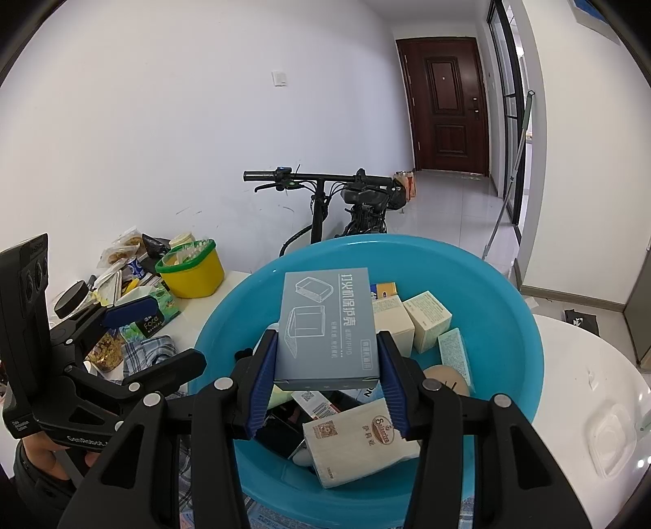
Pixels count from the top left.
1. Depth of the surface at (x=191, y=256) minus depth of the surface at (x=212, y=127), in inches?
-12.8 inches
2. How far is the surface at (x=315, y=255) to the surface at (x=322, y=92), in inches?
56.9 inches
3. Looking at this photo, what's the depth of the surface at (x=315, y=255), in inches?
14.0 inches
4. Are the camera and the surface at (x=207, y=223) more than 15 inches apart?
yes
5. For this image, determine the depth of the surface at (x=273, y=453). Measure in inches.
7.2 inches
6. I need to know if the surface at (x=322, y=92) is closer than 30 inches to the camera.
no
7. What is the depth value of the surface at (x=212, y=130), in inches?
30.1 inches
